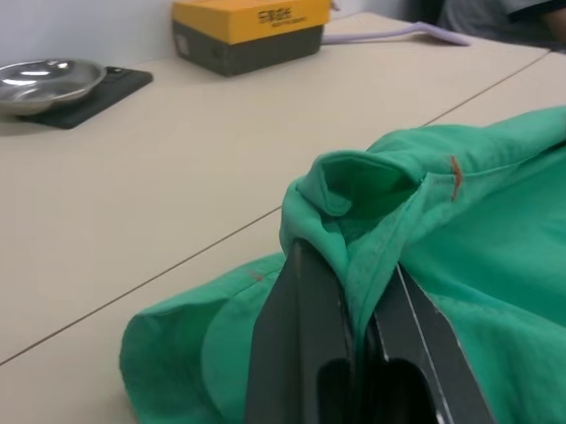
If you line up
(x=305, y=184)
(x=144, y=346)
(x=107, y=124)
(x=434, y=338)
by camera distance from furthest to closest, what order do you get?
(x=107, y=124) → (x=144, y=346) → (x=305, y=184) → (x=434, y=338)

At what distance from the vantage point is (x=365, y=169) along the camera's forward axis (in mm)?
82

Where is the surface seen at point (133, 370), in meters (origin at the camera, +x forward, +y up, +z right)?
(0.168, -0.066, -0.063)

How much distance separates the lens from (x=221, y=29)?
1.675 ft

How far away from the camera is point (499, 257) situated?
0.110m

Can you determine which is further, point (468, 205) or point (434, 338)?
point (468, 205)

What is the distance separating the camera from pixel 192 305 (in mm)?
166

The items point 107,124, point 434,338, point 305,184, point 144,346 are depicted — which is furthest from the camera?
point 107,124

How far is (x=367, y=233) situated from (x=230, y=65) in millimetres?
506

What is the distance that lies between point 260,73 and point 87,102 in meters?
0.244

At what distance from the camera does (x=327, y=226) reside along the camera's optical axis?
0.081 meters

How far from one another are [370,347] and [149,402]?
139 mm

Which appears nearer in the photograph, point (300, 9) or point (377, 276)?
point (377, 276)

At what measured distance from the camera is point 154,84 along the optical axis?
541 millimetres

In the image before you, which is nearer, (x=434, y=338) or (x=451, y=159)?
(x=434, y=338)

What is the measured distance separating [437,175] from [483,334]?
0.036 m

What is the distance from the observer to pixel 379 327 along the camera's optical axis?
0.061 m

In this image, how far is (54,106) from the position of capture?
43.4cm

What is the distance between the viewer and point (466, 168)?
0.302 ft

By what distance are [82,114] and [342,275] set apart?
447mm

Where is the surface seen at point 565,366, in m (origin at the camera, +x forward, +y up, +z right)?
(0.072, -0.028, 0.052)

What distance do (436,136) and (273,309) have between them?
61 millimetres

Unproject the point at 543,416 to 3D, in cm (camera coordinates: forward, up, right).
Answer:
(7.0, -3.6, 4.6)
